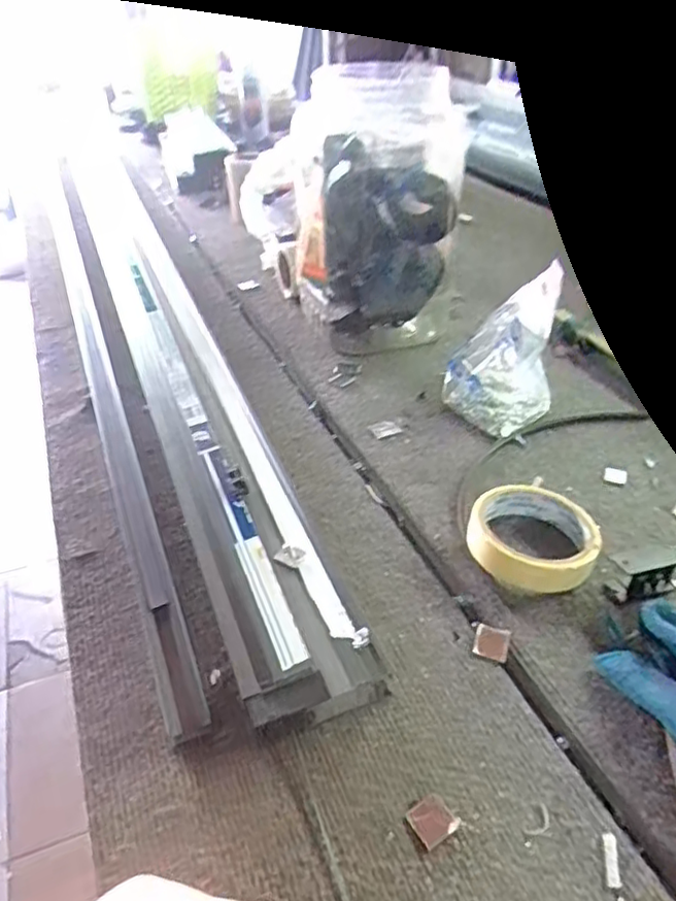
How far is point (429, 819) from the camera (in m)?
0.351
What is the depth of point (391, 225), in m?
0.688
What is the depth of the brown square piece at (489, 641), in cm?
44.0
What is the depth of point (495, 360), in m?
0.585
